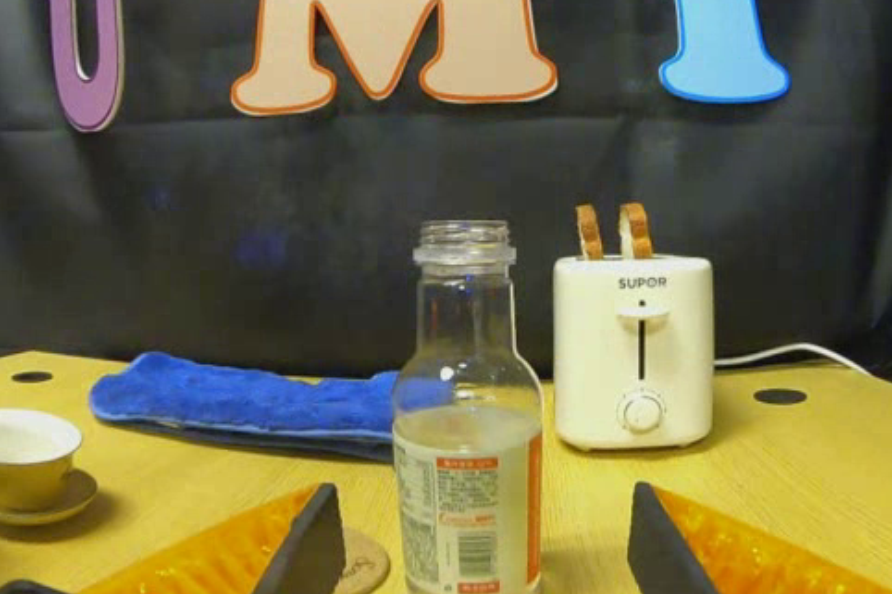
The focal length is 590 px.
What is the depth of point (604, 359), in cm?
43.8
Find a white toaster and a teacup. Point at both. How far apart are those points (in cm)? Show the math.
White toaster: pixel (631, 302), depth: about 43.0 cm
Teacup: pixel (15, 445), depth: about 25.0 cm
Gap in the image plane: about 40.4 cm
Depth gap = 43.0 - 25.0 = 18.0 cm
Distance = sqrt(gap in the image plane^2 + depth gap^2) = sqrt(40.4^2 + 18.0^2) = 44.2 cm
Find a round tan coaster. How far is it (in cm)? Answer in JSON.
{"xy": [369, 561], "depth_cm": 27.3}
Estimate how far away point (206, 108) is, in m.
0.654
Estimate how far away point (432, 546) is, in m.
0.216
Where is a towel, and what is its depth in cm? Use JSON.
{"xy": [245, 408], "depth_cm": 44.1}
